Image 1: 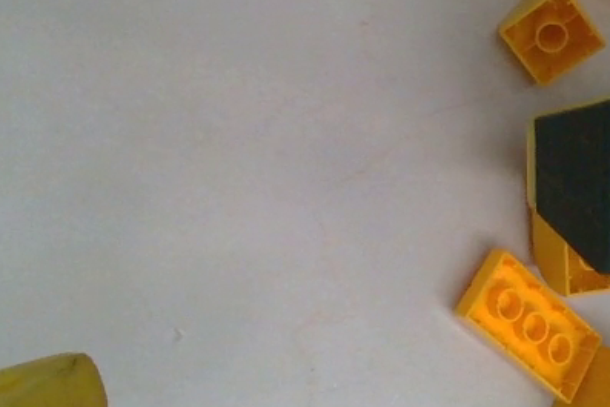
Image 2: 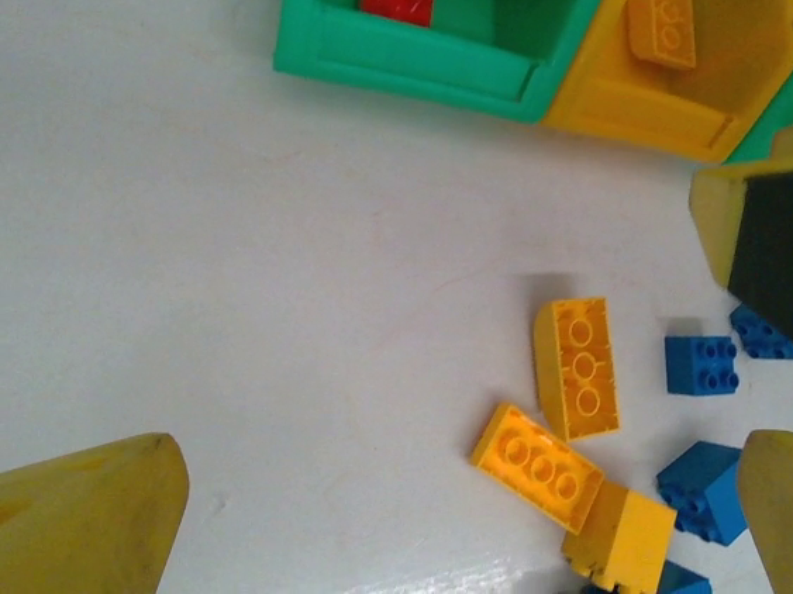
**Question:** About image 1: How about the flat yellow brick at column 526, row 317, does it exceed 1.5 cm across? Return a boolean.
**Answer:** true

